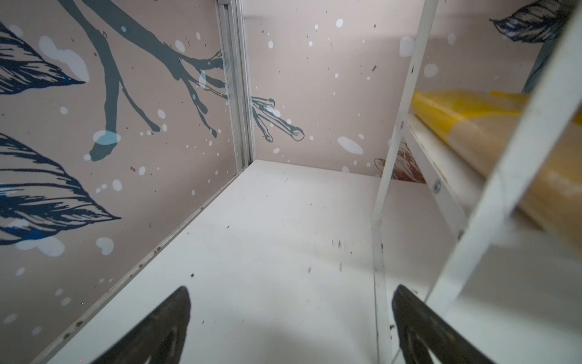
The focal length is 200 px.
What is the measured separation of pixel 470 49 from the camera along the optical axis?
361mm

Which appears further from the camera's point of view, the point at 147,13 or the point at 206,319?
the point at 147,13

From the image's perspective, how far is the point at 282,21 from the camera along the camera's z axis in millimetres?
422

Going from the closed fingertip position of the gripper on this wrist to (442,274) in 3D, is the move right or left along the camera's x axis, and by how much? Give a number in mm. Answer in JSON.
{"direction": "right", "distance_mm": 77}

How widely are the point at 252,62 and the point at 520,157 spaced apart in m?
0.496

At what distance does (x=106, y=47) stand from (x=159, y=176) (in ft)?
0.563

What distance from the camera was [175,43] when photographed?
33.3 centimetres

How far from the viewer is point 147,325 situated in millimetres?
70

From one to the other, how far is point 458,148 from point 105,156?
0.372 meters

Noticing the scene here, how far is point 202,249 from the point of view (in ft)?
0.938

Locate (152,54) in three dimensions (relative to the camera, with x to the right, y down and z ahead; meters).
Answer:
(-0.203, -0.169, 0.301)

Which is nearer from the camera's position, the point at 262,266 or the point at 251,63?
the point at 262,266

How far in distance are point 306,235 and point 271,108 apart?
318 millimetres

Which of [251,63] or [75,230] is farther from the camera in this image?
[251,63]

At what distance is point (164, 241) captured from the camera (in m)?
0.357

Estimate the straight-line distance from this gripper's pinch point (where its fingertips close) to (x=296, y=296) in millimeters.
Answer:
154

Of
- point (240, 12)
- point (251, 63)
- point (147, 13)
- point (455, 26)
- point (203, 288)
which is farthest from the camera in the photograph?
point (251, 63)

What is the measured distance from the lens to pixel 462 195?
0.343 ft

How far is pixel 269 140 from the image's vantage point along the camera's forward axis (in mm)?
542

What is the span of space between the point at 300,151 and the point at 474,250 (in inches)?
17.72

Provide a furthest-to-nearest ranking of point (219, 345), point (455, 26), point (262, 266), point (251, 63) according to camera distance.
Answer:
point (251, 63), point (455, 26), point (262, 266), point (219, 345)

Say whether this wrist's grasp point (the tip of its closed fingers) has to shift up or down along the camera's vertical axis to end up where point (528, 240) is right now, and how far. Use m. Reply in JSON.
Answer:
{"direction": "up", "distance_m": 0.027}

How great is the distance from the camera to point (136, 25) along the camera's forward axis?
0.905 feet

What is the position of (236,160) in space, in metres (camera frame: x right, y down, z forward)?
(-0.143, -0.042, 0.550)

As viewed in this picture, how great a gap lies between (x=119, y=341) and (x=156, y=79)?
34.6 centimetres

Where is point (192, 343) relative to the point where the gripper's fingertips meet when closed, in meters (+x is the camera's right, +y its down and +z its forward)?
(-0.091, 0.095, 0.097)

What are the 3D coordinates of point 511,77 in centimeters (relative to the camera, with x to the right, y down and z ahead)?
(39.1, -16.4, 36.0)
